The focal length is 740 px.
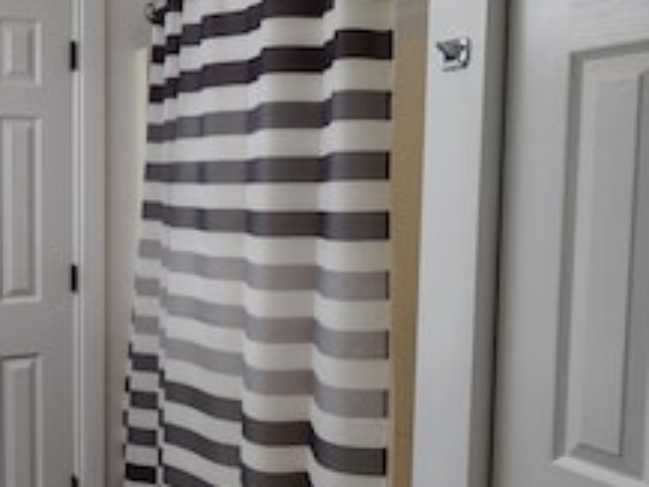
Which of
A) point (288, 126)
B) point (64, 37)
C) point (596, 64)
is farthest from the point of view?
point (64, 37)

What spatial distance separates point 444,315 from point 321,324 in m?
0.39

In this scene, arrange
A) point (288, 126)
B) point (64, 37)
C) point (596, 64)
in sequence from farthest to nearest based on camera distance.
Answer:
1. point (64, 37)
2. point (288, 126)
3. point (596, 64)

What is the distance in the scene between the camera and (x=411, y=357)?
2104 millimetres

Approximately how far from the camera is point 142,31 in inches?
90.7

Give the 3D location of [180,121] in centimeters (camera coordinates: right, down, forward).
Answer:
(-40, -34, 199)

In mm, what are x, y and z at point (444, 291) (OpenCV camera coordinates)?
(178, 81, 1318)

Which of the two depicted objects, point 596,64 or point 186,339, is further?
point 186,339

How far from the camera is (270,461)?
1.73 metres

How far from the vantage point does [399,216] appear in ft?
7.42

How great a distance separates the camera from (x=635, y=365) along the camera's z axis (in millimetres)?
1140

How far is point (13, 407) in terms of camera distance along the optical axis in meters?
2.14

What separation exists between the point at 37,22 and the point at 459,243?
1492 mm

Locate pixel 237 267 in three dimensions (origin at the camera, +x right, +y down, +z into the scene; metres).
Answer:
(-0.23, 0.06, 1.84)

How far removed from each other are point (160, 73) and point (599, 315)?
1.45m

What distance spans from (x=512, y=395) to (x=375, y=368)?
0.39 metres

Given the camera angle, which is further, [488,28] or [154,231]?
[154,231]

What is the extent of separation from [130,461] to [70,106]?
3.73ft

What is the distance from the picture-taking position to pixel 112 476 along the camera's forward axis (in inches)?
92.2

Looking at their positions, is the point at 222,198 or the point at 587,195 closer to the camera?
the point at 587,195

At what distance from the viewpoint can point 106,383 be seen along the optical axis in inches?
90.6

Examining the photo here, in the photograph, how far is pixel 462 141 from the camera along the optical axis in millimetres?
1292

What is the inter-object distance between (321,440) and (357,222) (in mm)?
474
